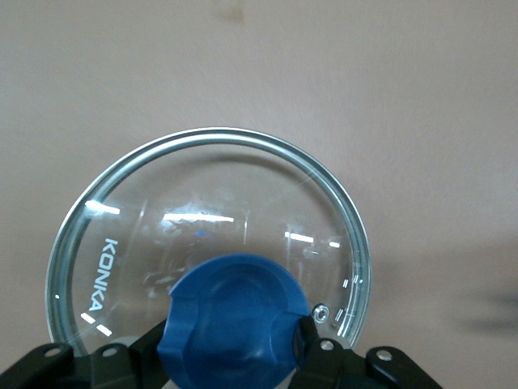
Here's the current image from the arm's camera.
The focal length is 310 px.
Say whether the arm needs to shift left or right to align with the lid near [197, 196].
left
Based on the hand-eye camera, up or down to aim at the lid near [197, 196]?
up
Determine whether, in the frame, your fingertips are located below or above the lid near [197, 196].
below
